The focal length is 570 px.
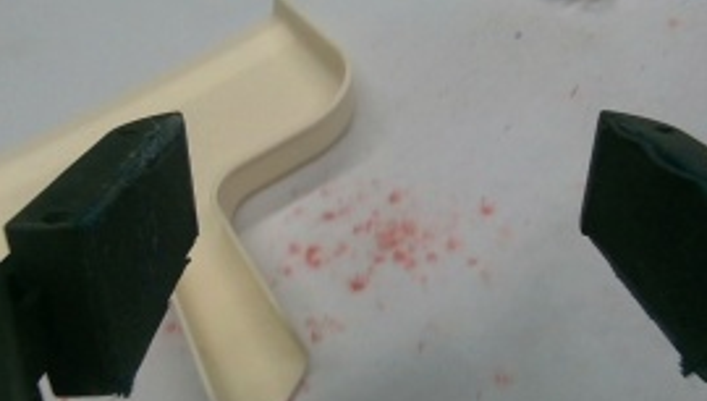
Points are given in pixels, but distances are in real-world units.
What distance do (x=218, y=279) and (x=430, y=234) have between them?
75 millimetres

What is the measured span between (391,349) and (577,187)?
0.085 metres

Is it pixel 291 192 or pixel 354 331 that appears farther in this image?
pixel 291 192

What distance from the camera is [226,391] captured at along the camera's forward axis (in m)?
0.172

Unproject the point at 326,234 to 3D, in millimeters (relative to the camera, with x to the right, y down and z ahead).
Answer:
(-10, 12, 201)

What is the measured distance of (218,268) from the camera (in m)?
0.200

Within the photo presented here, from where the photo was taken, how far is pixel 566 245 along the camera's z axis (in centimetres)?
18.1

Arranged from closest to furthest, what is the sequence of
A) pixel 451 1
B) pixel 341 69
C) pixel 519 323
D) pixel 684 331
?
1. pixel 684 331
2. pixel 519 323
3. pixel 341 69
4. pixel 451 1

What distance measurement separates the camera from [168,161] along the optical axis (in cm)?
9.7

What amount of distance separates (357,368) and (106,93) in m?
0.196

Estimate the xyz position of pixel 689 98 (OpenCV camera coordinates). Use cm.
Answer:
(12.6, -3.8, 20.9)

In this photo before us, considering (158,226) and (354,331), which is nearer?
(158,226)

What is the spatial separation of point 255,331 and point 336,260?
0.115 ft

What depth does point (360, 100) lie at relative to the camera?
24.2 centimetres

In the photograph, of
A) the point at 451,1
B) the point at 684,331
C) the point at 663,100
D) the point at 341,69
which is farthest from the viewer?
the point at 451,1

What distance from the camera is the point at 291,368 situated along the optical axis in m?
0.172

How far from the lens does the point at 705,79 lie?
213 millimetres

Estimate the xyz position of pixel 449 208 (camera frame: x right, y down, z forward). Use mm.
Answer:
(33, 3, 199)

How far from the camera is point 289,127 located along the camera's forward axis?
0.240 m

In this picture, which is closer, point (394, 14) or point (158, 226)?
point (158, 226)

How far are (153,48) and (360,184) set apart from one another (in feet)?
0.513

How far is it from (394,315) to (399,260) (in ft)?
0.065

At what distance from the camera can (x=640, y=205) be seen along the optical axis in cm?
8.6
